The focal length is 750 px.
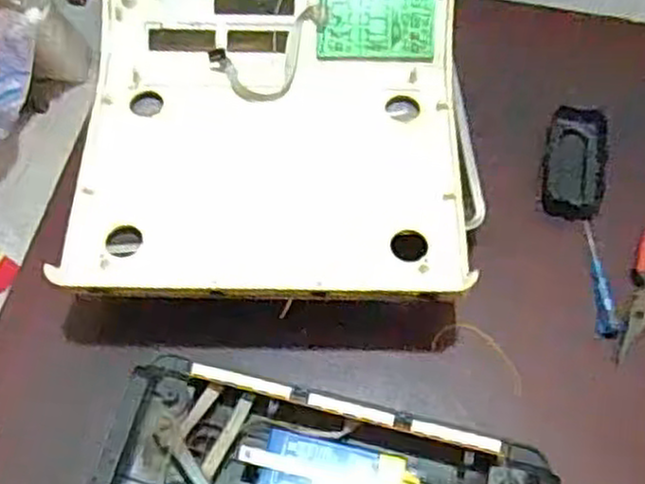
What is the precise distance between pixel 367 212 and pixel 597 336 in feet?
0.731

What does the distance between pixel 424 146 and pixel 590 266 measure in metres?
0.181

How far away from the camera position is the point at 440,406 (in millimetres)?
622

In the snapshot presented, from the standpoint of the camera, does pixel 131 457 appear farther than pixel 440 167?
No

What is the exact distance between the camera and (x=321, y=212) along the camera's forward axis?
2.187ft

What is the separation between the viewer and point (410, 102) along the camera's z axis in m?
0.715

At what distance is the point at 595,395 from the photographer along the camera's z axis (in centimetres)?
63.6

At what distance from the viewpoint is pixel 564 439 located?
0.629 metres

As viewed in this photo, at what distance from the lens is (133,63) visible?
724 millimetres

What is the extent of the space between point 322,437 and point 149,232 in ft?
0.755

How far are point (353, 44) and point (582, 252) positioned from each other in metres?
0.288

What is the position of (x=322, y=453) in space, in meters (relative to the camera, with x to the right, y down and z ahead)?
(-0.001, 0.152, 0.539)

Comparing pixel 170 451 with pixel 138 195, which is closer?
pixel 170 451

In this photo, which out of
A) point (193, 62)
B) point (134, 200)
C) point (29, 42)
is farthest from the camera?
point (29, 42)

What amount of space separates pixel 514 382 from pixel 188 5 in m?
0.466

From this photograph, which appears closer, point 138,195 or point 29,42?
point 138,195

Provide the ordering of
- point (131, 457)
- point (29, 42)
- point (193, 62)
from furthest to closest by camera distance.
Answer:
point (29, 42)
point (193, 62)
point (131, 457)

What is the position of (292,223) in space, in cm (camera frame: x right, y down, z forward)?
(-2.7, -1.6, 66.2)

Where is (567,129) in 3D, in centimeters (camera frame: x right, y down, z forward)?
(23.7, -10.9, 75.0)

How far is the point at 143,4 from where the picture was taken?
0.739 meters

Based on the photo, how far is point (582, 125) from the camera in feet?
2.444

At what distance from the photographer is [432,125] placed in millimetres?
699

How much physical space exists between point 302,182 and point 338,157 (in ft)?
0.138
